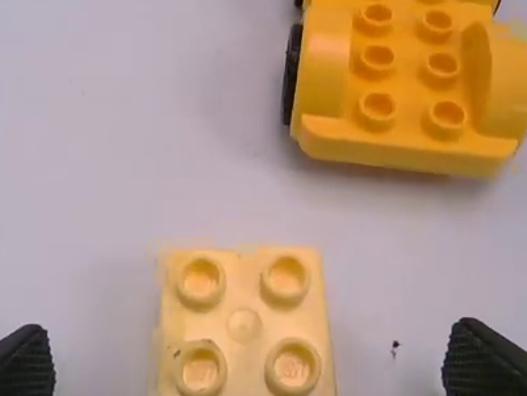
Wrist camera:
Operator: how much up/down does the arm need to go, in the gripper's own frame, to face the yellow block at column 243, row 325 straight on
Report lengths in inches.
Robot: 0.2 inches up
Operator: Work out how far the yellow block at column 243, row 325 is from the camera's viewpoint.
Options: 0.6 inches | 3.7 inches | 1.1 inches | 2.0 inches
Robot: 3.7 inches
